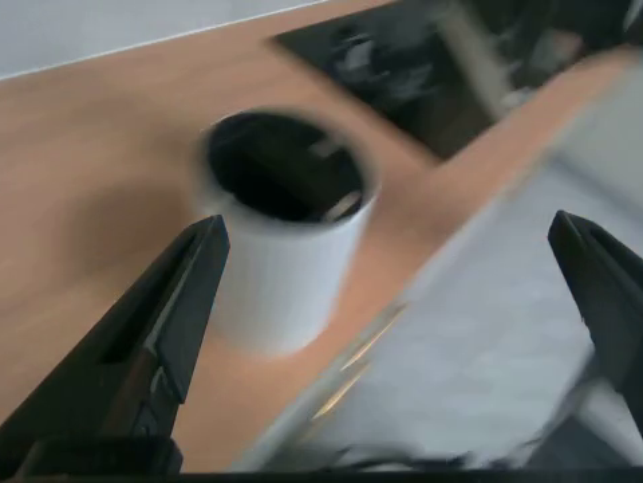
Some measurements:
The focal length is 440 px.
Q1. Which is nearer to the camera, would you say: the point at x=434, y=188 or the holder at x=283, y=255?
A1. holder at x=283, y=255

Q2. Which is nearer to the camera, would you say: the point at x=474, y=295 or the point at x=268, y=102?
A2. point at x=268, y=102

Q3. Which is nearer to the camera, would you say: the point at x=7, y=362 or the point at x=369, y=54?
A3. point at x=7, y=362

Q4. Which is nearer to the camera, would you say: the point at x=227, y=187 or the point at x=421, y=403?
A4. point at x=227, y=187

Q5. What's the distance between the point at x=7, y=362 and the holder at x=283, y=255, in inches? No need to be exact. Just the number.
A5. 11

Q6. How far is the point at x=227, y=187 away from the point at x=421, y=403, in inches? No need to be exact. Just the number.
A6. 47

